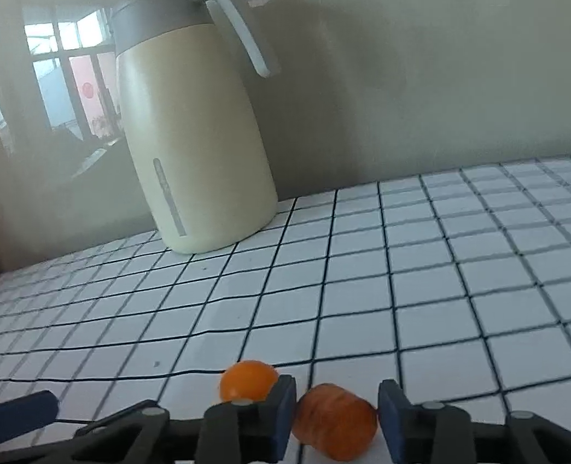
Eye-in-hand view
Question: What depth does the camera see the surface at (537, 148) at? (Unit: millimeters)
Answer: approx. 421 millimeters

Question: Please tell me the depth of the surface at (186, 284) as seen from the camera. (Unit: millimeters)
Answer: approx. 348 millimeters

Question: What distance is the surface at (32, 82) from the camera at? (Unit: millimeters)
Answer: approx. 499 millimeters

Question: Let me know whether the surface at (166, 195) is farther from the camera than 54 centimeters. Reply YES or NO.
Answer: NO

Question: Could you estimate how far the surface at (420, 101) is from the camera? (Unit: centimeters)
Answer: approx. 43 centimeters

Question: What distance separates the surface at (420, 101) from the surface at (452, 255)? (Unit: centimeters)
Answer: approx. 23 centimeters

